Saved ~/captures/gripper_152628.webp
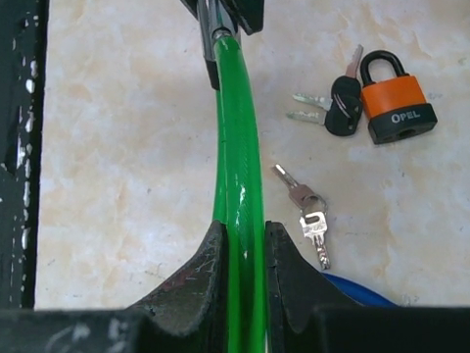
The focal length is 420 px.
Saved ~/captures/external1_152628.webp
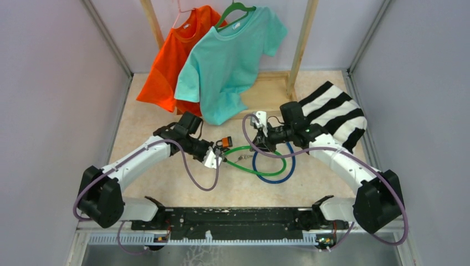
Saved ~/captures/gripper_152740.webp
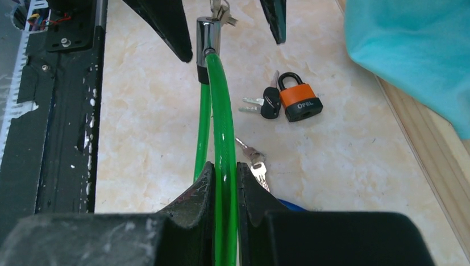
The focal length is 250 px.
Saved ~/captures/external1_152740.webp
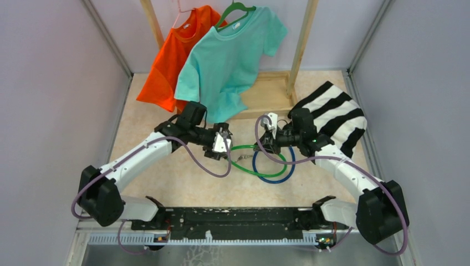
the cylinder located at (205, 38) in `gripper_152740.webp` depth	206 mm.
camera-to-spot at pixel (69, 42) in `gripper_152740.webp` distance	384 mm.
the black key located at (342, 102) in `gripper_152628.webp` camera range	308 mm.
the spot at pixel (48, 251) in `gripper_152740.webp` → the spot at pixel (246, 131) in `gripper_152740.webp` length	299 mm.
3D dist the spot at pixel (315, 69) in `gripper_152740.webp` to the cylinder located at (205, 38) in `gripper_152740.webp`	207 mm.
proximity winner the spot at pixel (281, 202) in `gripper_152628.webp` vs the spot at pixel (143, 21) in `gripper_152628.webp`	The spot at pixel (281, 202) in `gripper_152628.webp`.
